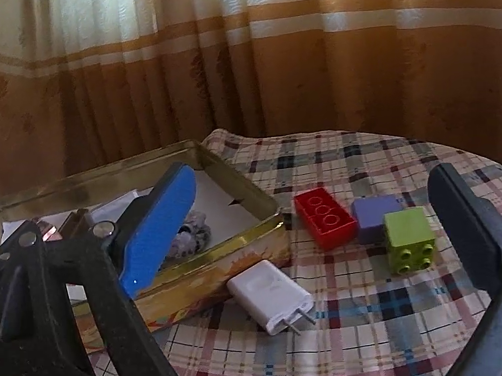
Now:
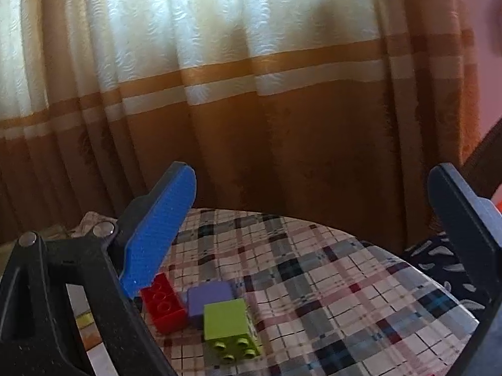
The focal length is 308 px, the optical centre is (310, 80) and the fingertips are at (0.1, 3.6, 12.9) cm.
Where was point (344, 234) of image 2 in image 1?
[490, 160]
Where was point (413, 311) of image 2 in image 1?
out of view
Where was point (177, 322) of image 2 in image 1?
[344, 235]
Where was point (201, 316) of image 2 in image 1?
[380, 226]
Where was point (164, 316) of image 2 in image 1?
[332, 230]
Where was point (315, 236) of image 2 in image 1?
[464, 160]
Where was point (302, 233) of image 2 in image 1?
[451, 157]
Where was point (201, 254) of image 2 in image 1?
[351, 172]
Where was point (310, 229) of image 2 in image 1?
[458, 154]
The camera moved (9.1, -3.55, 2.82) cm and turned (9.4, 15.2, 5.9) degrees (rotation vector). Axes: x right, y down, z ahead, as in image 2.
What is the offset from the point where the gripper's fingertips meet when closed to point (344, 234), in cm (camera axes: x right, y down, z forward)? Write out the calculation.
In image 1: (490, 160)
Lens distortion: too large to triangulate
Depth by eye: about 27.8 cm
Right of the camera: about 3.4 cm
Down from the camera: about 15.4 cm
From the fingertips = (right, down, depth) - fingertips = (3.4, 15.4, 27.8) - (0.1, 3.6, 12.9) = (3.3, 11.8, 14.9) cm
If I closed now, would that point be between the fingertips? no
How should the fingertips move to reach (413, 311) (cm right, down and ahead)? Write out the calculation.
In image 1: out of view, so can't triangulate
Depth by eye: about 16.0 cm
Right of the camera: about 7.1 cm
Down from the camera: about 16.1 cm
From the fingertips = (right, down, depth) - fingertips = (7.1, 16.1, 16.0) - (0.1, 3.6, 12.9) = (7.0, 12.5, 3.1) cm
If I closed now, would that point be between the fingertips? no
